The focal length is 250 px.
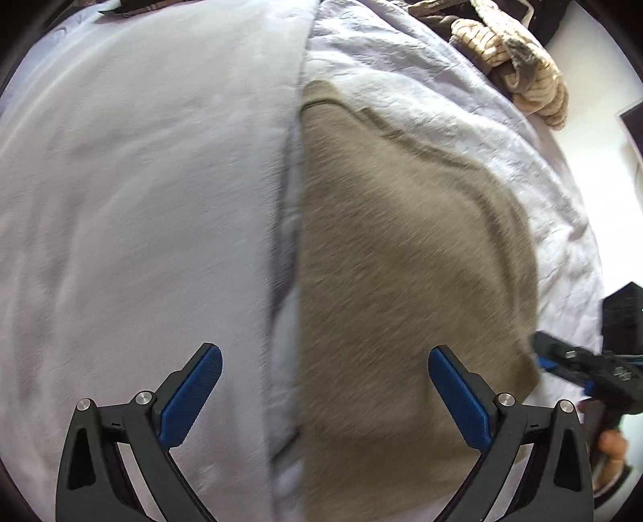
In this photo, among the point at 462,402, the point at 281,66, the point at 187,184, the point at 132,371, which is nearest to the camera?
the point at 462,402

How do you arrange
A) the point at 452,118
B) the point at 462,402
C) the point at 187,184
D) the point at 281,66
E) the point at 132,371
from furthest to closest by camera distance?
the point at 452,118, the point at 281,66, the point at 187,184, the point at 132,371, the point at 462,402

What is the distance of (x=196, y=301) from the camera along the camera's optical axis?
0.120 meters

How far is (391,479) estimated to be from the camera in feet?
0.353

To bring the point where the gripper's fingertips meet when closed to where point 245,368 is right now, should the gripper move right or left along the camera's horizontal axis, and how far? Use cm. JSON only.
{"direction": "left", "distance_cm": 4.0}

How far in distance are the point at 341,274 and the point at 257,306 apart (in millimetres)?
48

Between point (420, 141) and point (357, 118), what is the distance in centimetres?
5.6

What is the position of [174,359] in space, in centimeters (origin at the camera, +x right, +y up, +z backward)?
(-7.9, -4.6, -11.0)

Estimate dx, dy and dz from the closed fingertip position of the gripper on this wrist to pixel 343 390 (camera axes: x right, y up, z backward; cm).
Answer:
(1.1, -2.4, 1.7)

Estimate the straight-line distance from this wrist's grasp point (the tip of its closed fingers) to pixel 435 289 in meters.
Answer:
0.070

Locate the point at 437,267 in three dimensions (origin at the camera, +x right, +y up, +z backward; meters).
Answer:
(0.067, 0.003, -0.133)

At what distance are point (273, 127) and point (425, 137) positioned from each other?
5.17 inches

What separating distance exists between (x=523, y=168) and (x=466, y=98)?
11.7cm

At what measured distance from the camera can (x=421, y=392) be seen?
0.387ft

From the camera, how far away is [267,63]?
160 mm

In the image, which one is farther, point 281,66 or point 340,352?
point 281,66

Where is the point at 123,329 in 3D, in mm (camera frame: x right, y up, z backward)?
(-113, -32, -104)

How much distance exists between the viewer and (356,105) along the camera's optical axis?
17.2cm

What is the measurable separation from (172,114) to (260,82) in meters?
0.076

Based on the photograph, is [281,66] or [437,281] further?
[281,66]

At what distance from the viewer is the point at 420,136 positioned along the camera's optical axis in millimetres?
180

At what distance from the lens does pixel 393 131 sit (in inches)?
6.53

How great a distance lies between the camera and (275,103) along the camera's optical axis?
0.505 feet

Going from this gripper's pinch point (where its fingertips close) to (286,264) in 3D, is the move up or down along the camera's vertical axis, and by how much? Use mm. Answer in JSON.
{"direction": "up", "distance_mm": 40}

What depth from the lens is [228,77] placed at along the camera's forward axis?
14.6 cm

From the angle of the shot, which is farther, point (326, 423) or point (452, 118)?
point (452, 118)
